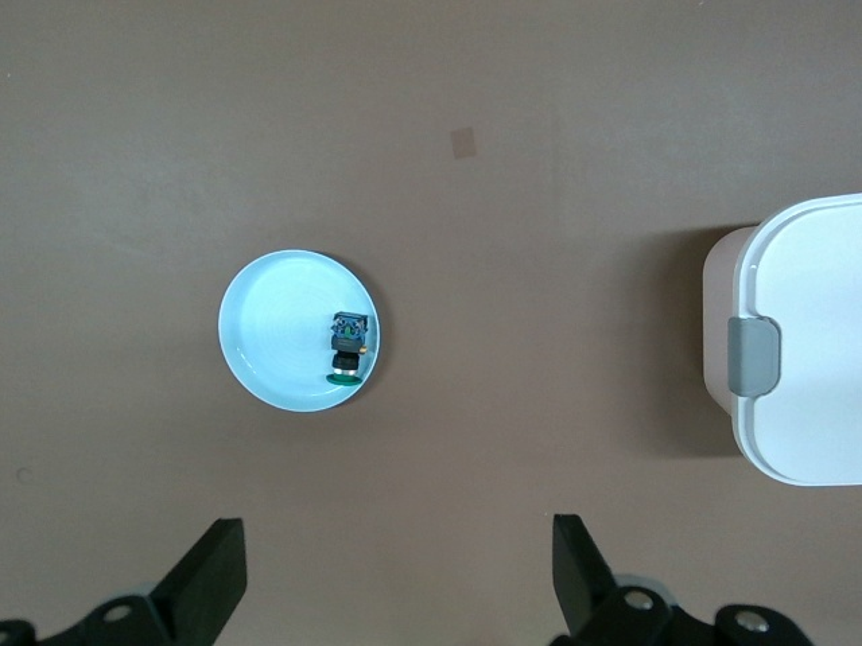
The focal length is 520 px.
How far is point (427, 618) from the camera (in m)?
0.656
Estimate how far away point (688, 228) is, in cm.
55.0
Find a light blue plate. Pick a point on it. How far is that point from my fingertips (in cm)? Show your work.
Where the fingertips would meet: at (402, 525), depth ≈ 16.4 cm
Light blue plate: at (279, 303), depth ≈ 59.8 cm
Ahead = object depth - fingertip depth = 59.8 - 16.4 = 43.4 cm
Right of the fingertips ≈ -16.8 cm
Down from the fingertips ≈ -9.1 cm
Total distance = √(ahead² + right² + down²) = √(43.4² + (-16.8)² + (-9.1)²) = 47.4 cm
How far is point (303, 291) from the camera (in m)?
0.593
